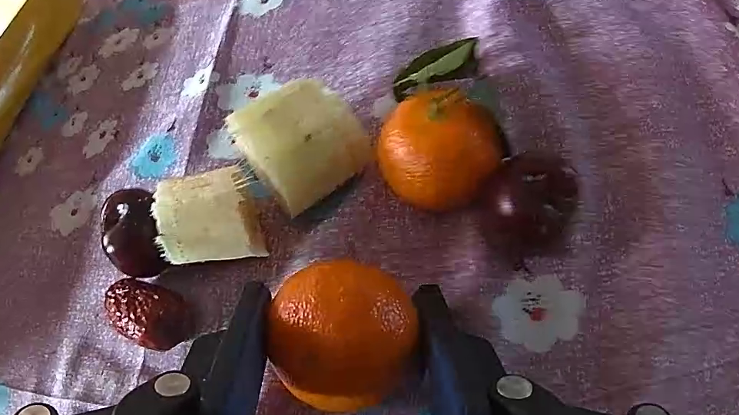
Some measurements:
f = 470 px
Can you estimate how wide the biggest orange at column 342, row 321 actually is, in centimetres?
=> 3.4 centimetres.
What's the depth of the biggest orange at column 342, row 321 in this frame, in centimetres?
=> 9.6 centimetres.
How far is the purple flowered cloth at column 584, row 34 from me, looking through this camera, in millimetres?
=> 165 millimetres.
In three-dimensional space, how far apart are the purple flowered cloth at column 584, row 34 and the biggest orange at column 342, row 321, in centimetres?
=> 14.9 centimetres.
